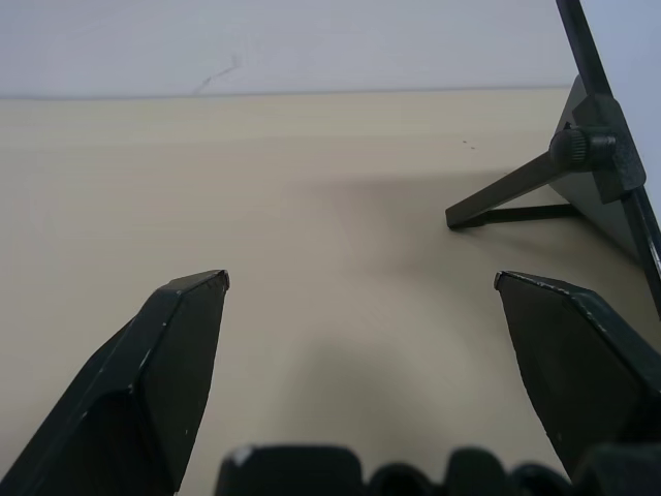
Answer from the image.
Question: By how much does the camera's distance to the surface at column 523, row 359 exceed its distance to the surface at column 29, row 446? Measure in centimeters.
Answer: Roughly 3.8cm.

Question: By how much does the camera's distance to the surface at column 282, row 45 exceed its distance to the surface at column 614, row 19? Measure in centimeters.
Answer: Roughly 23.6cm.

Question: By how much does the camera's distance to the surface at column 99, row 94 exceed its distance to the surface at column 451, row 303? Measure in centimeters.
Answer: Roughly 20.4cm.

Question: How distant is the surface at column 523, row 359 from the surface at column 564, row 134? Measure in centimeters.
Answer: Roughly 6.9cm.

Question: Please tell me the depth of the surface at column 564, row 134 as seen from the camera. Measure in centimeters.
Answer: Roughly 11.8cm.

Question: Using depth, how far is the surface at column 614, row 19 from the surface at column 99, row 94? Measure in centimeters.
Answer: Roughly 41.1cm.

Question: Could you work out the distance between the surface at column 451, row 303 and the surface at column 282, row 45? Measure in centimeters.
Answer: Roughly 29.6cm.

